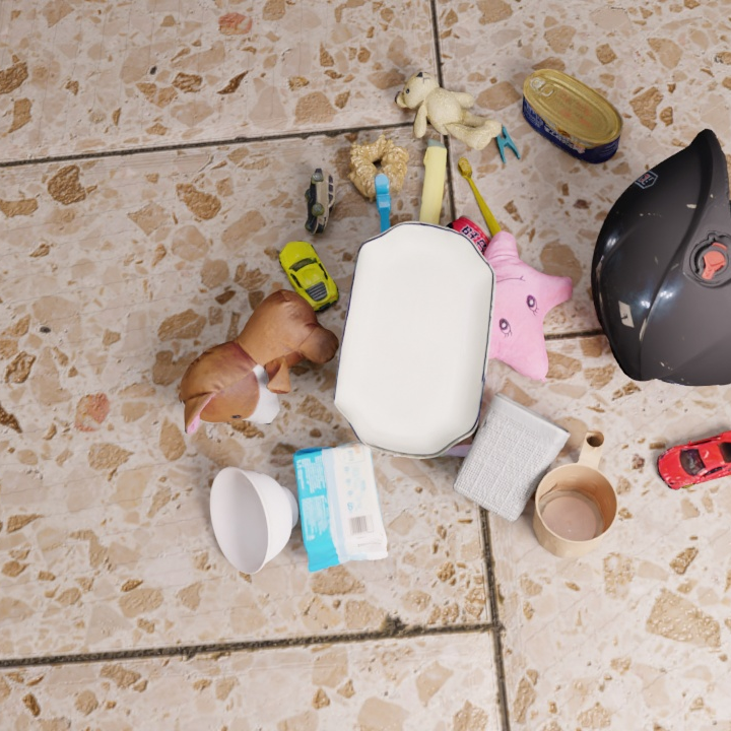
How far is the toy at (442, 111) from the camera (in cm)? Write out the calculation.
Endpoints: (398, 92), (495, 138)
True size ~ 14.0 cm
Apparent size = sqrt((495 - 398)**2 + (138 - 92)**2) = 107 px
Focal length ~ 930 px
Distance from the camera = focal length * true size / apparent size = 930 * 14.0 / 107 = 121.7 cm
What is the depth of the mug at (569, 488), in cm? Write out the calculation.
Endpoints: (588, 432), (587, 552)
True size ~ 12.9 cm
Apparent size = sqrt((588 - 587)**2 + (552 - 432)**2) = 120 px
Distance from the camera = focal length * true size / apparent size = 930 * 12.9 / 120 = 100.0 cm
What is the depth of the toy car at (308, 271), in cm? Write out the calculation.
Endpoints: (287, 242), (327, 307)
True size ~ 9.6 cm
Apparent size = sqrt((327 - 287)**2 + (307 - 242)**2) = 76 px
Distance from the camera = focal length * true size / apparent size = 930 * 9.6 / 76 = 117.5 cm
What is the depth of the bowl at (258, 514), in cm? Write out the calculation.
Endpoints: (253, 471), (253, 574)
True size ~ 11.4 cm
Apparent size = 574 - 471 = 103 px
Distance from the camera = focal length * true size / apparent size = 930 * 11.4 / 103 = 102.9 cm
